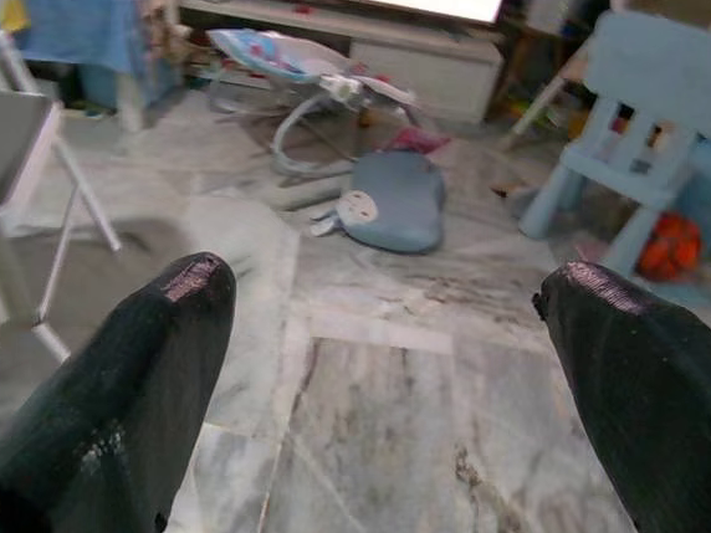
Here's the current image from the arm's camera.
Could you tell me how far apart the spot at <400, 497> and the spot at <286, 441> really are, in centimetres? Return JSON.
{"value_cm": 22.3}

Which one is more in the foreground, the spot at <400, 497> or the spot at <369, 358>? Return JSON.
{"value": "spot at <400, 497>"}

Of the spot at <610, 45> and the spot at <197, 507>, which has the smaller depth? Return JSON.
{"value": "spot at <197, 507>"}

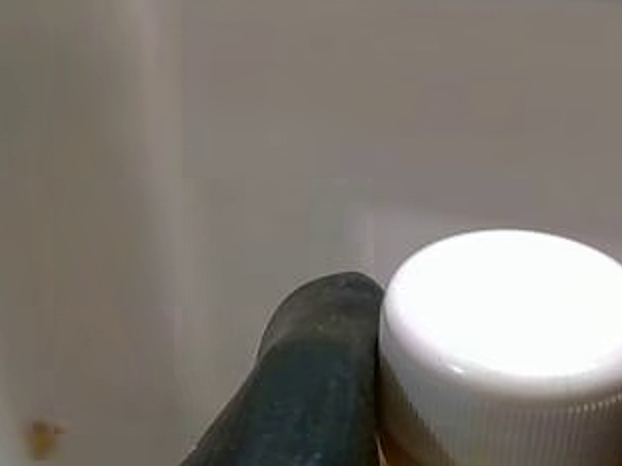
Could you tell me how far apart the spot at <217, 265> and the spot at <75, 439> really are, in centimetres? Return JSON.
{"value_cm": 6.9}

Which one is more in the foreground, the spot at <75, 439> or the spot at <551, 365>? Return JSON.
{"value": "spot at <551, 365>"}

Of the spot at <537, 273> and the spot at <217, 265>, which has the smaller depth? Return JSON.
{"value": "spot at <537, 273>"}

